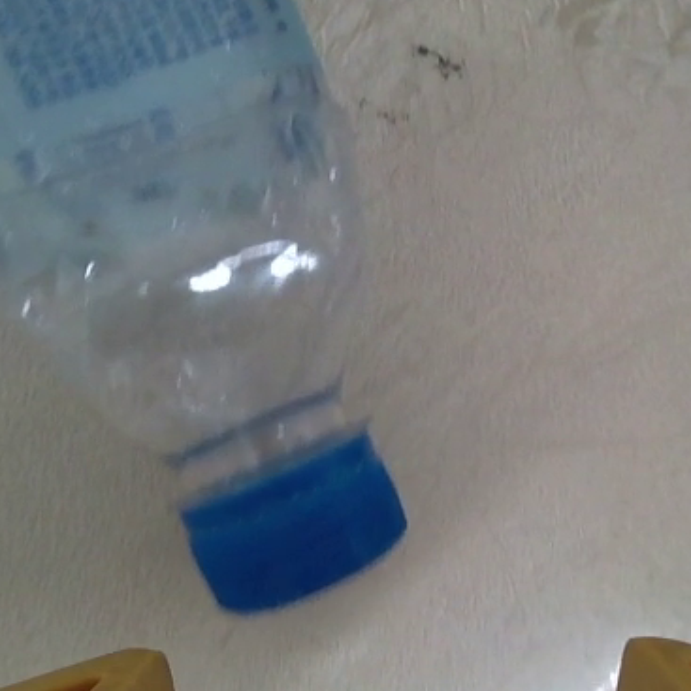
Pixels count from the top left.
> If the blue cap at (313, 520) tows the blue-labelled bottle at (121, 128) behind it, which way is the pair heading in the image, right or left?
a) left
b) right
b
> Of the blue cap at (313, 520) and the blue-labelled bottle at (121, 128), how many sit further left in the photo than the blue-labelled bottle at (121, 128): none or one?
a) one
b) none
b
